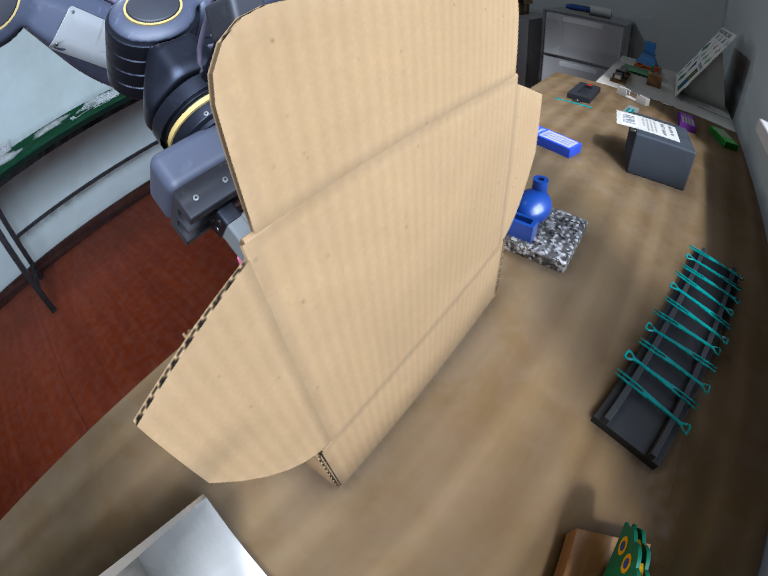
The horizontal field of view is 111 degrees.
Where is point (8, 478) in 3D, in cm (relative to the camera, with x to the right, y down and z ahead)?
(-142.6, 72.3, 89.3)

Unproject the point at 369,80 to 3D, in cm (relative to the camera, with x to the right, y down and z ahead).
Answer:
(-0.5, -7.3, 12.7)

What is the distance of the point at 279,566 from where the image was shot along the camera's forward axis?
0.225 m

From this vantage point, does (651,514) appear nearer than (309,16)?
No

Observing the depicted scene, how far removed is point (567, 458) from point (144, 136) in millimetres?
2630

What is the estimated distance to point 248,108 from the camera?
0.095m

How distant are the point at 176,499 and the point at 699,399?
46.6cm

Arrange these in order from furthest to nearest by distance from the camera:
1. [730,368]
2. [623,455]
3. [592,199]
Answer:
[592,199] → [730,368] → [623,455]

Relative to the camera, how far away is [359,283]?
176 mm

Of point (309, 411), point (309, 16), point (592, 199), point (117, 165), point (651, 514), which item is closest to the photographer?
point (309, 16)

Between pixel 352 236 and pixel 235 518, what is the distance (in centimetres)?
23.8

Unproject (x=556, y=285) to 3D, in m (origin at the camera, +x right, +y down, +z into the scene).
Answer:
(0.183, -0.003, 0.393)

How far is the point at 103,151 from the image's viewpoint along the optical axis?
1846mm

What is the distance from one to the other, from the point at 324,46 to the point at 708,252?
55.1cm

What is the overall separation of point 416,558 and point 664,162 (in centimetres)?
63.9

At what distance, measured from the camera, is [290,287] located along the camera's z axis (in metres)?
0.140

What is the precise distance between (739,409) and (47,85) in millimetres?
2702

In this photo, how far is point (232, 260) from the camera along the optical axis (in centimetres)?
164.2

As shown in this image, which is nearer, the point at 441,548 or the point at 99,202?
the point at 441,548

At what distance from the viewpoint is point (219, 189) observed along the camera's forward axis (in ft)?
0.673

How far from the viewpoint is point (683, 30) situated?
1.253 m

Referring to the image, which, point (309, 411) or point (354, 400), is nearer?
point (309, 411)

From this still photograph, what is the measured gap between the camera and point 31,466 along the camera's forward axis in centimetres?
94.4
